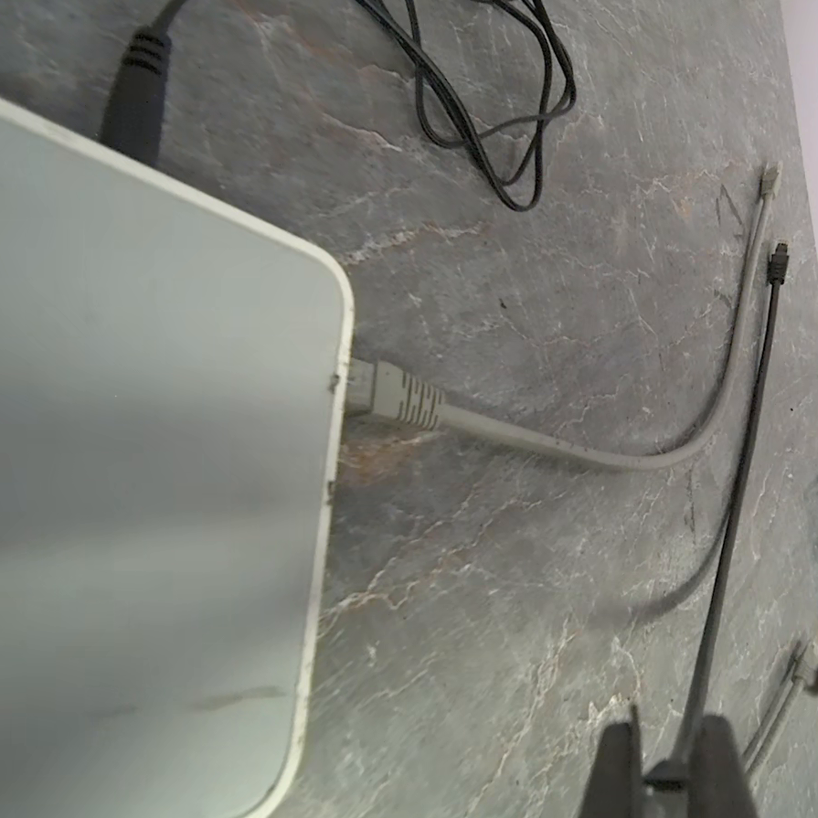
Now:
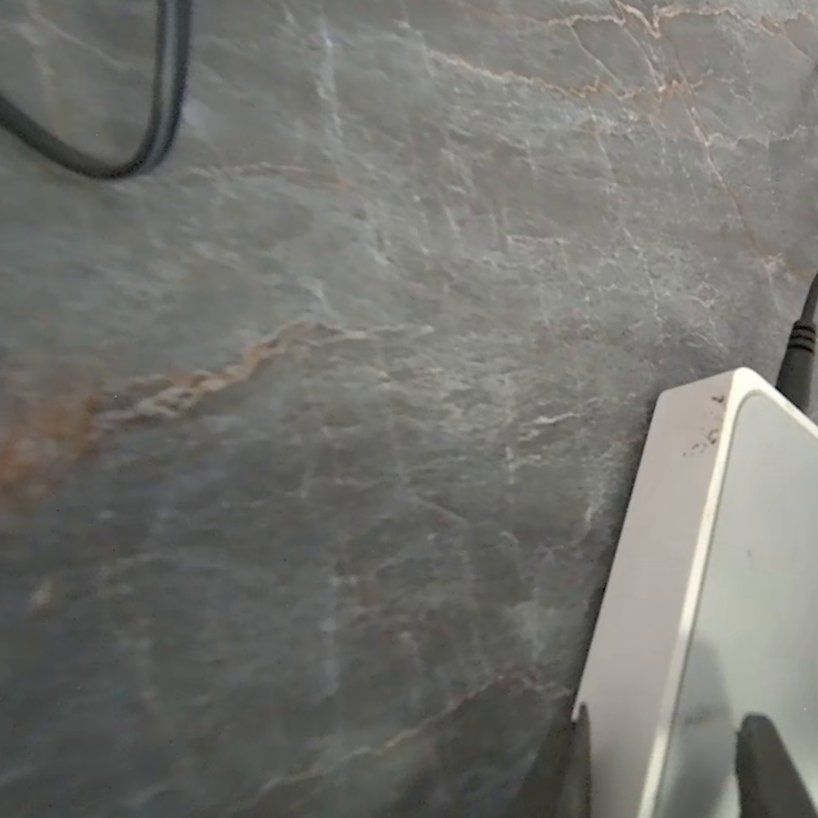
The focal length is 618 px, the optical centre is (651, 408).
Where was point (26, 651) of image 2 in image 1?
out of view
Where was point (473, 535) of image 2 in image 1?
out of view
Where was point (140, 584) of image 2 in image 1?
out of view
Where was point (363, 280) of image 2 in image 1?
out of view
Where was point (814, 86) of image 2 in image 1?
out of view
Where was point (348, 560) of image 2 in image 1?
out of view
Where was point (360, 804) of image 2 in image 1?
out of view
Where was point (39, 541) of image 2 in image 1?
out of view
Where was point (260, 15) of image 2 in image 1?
out of view
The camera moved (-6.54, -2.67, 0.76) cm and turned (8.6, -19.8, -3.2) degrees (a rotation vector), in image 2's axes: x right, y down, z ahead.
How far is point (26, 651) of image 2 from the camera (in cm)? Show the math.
Match in image 1: out of view, so can't triangulate
Depth ≈ 6.9 cm
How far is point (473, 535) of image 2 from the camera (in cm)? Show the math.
Match in image 1: out of view, so can't triangulate
Depth ≈ 10.5 cm
